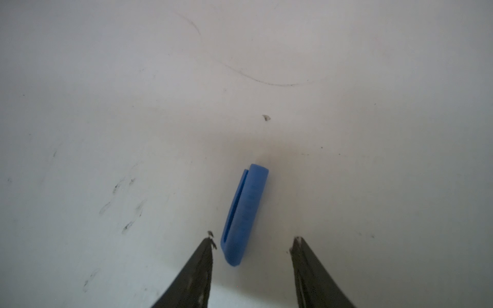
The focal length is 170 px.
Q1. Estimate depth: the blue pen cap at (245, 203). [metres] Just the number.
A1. 0.109

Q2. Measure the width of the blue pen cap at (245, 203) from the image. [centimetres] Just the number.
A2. 1.7

